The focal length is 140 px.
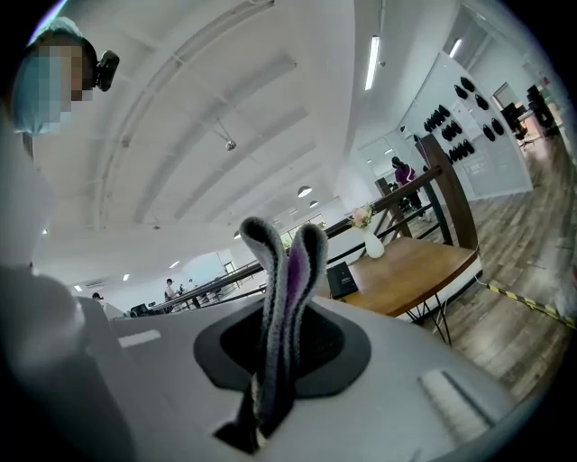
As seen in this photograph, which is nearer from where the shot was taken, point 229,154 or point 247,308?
point 247,308

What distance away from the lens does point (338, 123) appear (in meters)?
2.101

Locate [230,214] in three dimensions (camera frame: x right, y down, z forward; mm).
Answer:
(-2784, -758, 6434)

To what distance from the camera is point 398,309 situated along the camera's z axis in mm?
388

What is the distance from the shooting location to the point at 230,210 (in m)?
6.228

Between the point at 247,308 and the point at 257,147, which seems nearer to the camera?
the point at 247,308

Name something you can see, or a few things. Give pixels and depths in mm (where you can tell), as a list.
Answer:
- telephone (342, 279): 775 mm
- cloth (287, 271)

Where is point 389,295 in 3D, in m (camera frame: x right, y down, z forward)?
(0.449, 0.290, 0.487)

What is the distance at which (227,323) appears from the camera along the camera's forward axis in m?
0.062

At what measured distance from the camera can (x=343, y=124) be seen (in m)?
1.965

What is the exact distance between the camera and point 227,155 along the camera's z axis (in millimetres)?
3616

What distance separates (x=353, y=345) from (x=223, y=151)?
4.430 m

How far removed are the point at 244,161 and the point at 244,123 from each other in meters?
1.353

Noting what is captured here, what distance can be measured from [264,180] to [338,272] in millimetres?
5257

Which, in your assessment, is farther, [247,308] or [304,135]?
[304,135]

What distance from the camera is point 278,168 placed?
5030 millimetres

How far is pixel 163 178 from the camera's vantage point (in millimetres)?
2972

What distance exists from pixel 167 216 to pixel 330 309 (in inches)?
256.88
